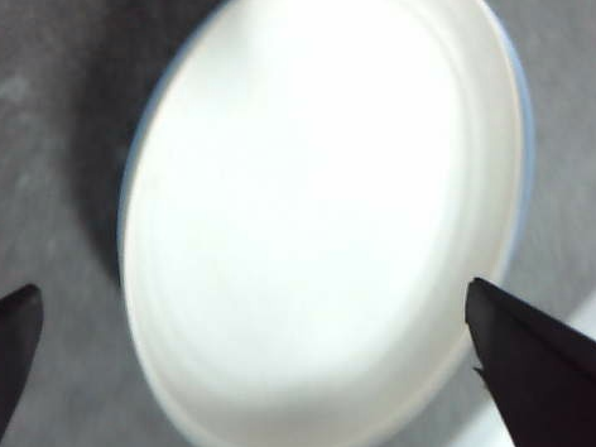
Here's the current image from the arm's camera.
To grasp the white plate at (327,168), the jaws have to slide right.
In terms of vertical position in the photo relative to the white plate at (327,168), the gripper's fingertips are further down.
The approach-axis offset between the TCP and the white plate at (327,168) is 12 cm.
